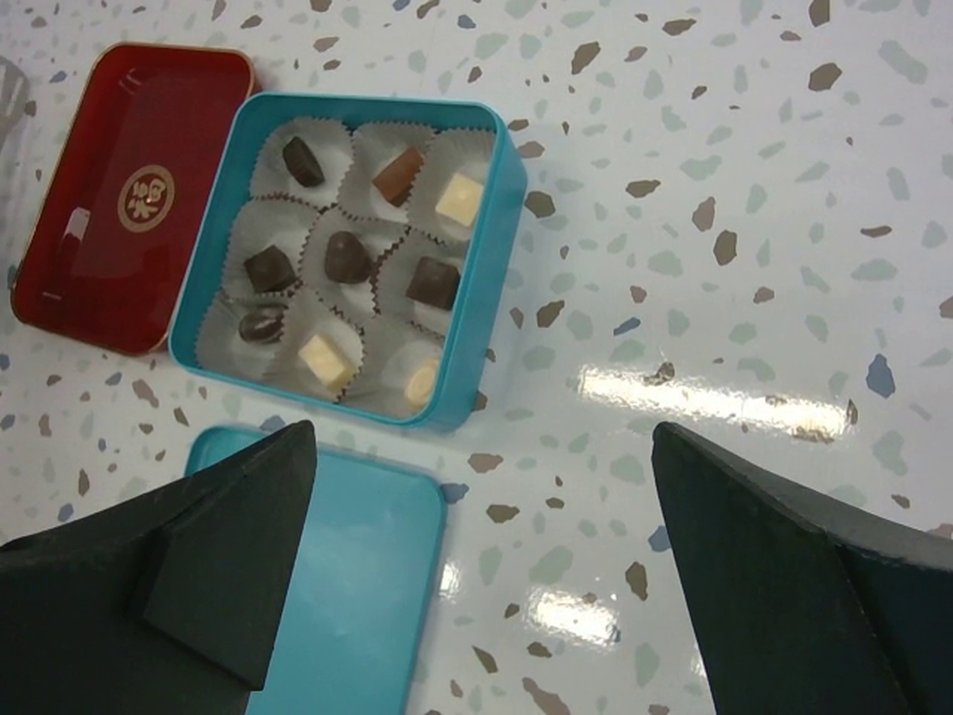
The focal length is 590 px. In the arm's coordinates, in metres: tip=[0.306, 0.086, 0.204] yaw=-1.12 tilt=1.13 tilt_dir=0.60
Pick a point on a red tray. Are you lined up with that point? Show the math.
Red tray: pixel (107, 256)
Going straight down, the gripper lands at: (586, 472)
Error right in the picture ≈ -0.369 m
Error up in the picture ≈ 0.170 m
Picture right, in the arm's axes = (cos(yaw), sin(yaw)) = (cos(-1.12), sin(-1.12)) = (0.436, -0.900)
Picture up, in the arm's axes = (-sin(yaw), cos(yaw)) = (0.900, 0.436)
Move = error right · picture right + error up · picture up = -0.369 · (0.436, -0.900) + 0.170 · (0.900, 0.436) = (-0.008, 0.406) m
New position = tip + move = (0.306, 0.086) + (-0.008, 0.406) = (0.298, 0.492) m
Length of the move = √((-0.008)² + 0.406²) = 0.406 m
Lined up (within 0.02 m)? 0.406 ≥ 0.02, so no
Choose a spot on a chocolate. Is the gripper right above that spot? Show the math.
Chocolate: pixel (435, 282)
Going straight down, the gripper lands at: (586, 472)
Error right in the picture ≈ -0.084 m
Error up in the picture ≈ 0.114 m
Picture right, in the arm's axes = (cos(yaw), sin(yaw)) = (cos(-1.12), sin(-1.12)) = (0.436, -0.900)
Picture up, in the arm's axes = (-sin(yaw), cos(yaw)) = (0.900, 0.436)
Move = error right · picture right + error up · picture up = -0.084 · (0.436, -0.900) + 0.114 · (0.900, 0.436) = (0.066, 0.125) m
New position = tip + move = (0.306, 0.086) + (0.066, 0.125) = (0.372, 0.211) m
Length of the move = √(0.066² + 0.125²) = 0.141 m
Lined up (within 0.02 m)? 0.141 ≥ 0.02, so no
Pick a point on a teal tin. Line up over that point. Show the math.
Teal tin: pixel (265, 110)
Going straight down, the gripper lands at: (586, 472)
Error right in the picture ≈ -0.194 m
Error up in the picture ≈ 0.233 m
Picture right, in the arm's axes = (cos(yaw), sin(yaw)) = (cos(-1.12), sin(-1.12)) = (0.436, -0.900)
Picture up, in the arm's axes = (-sin(yaw), cos(yaw)) = (0.900, 0.436)
Move = error right · picture right + error up · picture up = -0.194 · (0.436, -0.900) + 0.233 · (0.900, 0.436) = (0.125, 0.276) m
New position = tip + move = (0.306, 0.086) + (0.125, 0.276) = (0.431, 0.362) m
Length of the move = √(0.125² + 0.276²) = 0.303 m
Lined up already (within 0.02 m)? 0.303 ≥ 0.02, so no
